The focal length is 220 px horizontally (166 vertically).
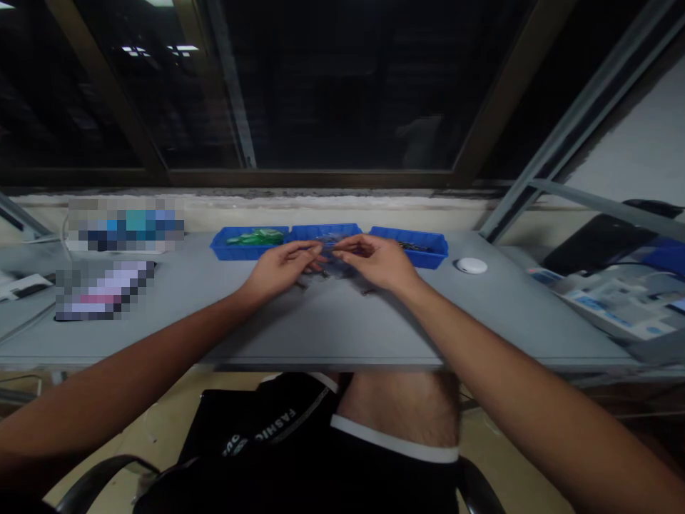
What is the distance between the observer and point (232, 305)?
27.3 cm

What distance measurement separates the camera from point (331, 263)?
448 mm

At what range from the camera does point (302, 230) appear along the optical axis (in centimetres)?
49.9

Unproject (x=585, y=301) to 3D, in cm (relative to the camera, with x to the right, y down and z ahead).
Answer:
(44.7, 10.9, 47.0)

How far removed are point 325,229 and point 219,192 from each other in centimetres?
28.9

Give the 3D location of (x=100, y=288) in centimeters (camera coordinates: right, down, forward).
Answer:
(-42.8, 7.4, 35.0)

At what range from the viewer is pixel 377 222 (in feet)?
1.981

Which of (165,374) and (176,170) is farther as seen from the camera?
(176,170)

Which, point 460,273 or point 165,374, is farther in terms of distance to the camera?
point 460,273

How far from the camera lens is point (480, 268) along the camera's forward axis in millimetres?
454

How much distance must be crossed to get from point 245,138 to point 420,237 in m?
0.479

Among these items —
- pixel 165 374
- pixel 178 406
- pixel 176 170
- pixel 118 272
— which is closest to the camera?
pixel 165 374

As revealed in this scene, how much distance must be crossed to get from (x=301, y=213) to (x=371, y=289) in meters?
0.320

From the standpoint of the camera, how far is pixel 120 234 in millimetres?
424

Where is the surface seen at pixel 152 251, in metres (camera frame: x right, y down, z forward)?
(-0.420, -0.015, 0.451)

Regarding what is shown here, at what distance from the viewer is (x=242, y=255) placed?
42.9 cm

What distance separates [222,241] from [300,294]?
222 mm

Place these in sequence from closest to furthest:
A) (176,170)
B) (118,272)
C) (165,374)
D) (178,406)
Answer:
(165,374) < (118,272) < (176,170) < (178,406)

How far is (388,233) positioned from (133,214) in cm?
55.5

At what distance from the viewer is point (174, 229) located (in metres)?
0.490

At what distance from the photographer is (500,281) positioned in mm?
443

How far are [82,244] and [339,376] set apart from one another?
0.610 metres
